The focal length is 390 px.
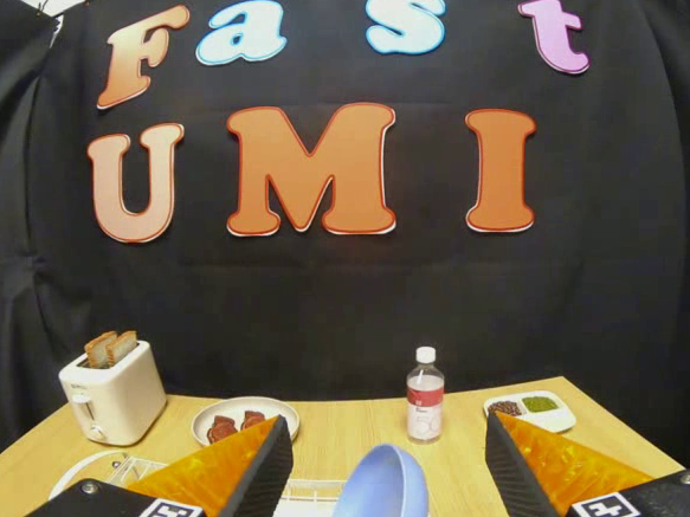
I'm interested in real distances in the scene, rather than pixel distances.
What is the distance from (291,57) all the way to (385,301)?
24.60 inches

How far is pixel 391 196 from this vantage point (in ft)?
2.439

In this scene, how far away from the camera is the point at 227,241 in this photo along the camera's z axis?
775 mm

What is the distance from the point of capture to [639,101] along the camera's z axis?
2.194ft

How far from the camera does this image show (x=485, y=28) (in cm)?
68.5

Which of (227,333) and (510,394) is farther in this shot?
(227,333)

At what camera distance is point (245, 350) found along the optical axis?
0.801 metres

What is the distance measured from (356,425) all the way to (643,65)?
1.181 m

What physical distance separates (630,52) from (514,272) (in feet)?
2.503

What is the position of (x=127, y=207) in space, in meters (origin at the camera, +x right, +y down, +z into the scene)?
(-0.502, -0.133, 0.783)

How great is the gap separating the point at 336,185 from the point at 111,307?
636 millimetres

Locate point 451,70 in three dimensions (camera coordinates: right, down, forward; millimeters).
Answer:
(213, -457, 703)

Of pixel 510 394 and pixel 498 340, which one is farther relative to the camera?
pixel 498 340

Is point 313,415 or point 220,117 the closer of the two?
point 313,415

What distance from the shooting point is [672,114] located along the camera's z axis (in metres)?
0.650

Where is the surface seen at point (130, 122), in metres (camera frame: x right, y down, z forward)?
(-0.511, -0.363, 0.757)

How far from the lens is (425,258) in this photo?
754 mm

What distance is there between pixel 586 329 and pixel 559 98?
0.608m

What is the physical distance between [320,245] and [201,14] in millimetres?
725

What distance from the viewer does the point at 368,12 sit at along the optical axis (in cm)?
69.7

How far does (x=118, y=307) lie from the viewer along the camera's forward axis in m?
0.817
